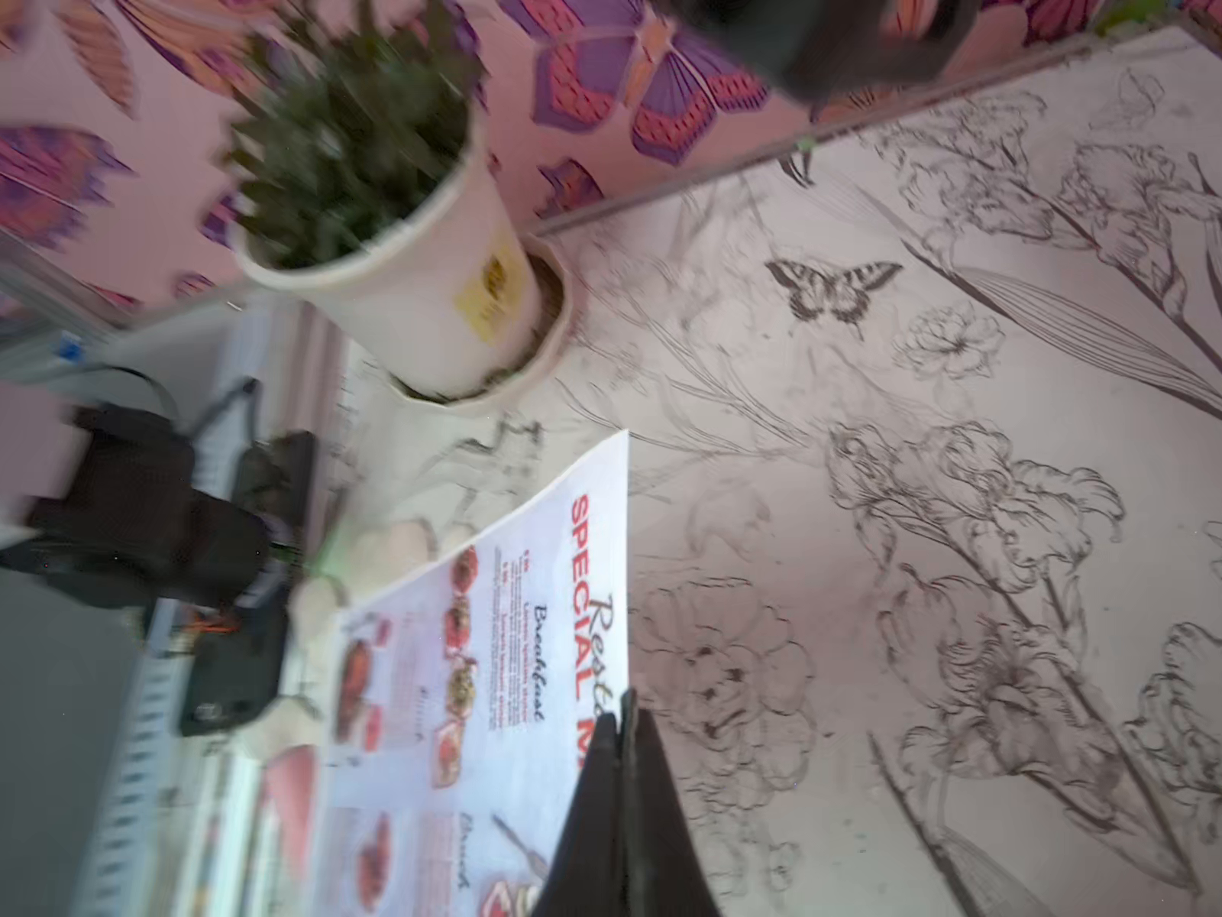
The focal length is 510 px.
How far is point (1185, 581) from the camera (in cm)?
24.5
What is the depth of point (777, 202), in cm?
41.0
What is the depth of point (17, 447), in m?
0.233
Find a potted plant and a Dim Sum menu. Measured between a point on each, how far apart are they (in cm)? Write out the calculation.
Potted plant: at (371, 227), depth ≈ 28.4 cm
Dim Sum menu: at (483, 657), depth ≈ 15.1 cm
Difference in the image plane ≈ 19.7 cm
Depth difference = 28.4 - 15.1 = 13.3 cm
Distance = √(difference in the image plane² + depth difference²) = √(19.7² + 13.3²) = 23.8 cm
